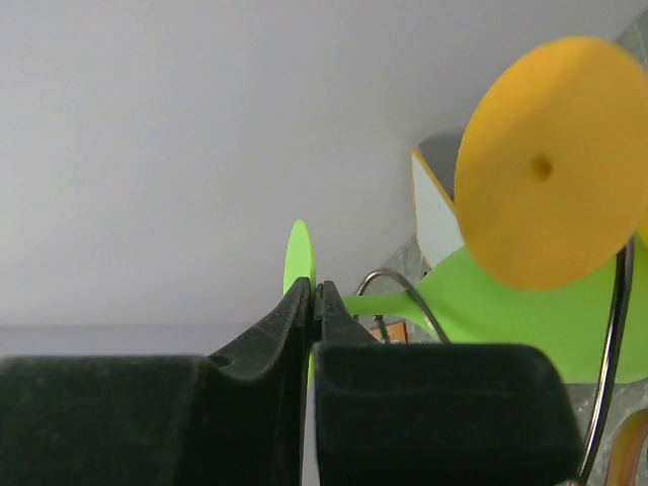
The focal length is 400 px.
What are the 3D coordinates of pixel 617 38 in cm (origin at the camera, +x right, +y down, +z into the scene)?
(31.4, -22.2, 43.4)

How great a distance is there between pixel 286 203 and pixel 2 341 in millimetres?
638

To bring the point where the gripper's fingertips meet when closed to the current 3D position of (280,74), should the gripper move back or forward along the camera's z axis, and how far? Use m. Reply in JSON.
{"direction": "forward", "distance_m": 0.260}

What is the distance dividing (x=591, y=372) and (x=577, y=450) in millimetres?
174

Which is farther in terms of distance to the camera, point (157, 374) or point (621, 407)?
point (621, 407)

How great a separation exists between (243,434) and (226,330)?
948mm

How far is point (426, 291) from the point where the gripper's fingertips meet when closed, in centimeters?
5.7

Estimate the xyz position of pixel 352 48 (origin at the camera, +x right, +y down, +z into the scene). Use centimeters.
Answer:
(2.1, -19.2, 39.7)

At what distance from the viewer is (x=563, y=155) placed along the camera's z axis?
0.410ft

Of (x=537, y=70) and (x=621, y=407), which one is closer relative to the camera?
(x=537, y=70)

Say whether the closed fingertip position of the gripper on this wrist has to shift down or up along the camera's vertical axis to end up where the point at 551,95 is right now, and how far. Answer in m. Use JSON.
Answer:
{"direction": "up", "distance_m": 0.063}

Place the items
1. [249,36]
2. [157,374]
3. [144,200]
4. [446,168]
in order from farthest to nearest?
1. [446,168]
2. [144,200]
3. [249,36]
4. [157,374]

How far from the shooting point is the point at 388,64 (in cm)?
42.1

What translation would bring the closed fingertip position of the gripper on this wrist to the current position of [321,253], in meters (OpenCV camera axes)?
(-0.016, 0.008, 0.598)

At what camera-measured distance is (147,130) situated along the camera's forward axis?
1.442ft

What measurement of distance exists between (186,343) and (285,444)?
910 mm

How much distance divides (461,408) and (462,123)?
0.54 metres

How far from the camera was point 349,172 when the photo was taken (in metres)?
0.56

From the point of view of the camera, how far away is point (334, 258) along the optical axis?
30.39 inches

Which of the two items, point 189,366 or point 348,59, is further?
point 348,59

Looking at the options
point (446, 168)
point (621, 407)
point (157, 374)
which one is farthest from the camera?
point (446, 168)

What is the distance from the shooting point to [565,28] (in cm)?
41.9

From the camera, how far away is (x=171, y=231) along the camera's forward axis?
0.61 meters

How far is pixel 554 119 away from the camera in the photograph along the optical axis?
0.411 ft

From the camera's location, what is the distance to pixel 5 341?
0.76 m

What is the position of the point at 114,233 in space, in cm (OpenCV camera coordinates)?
(-32.1, -1.0, 58.6)

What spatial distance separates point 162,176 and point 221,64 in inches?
7.20
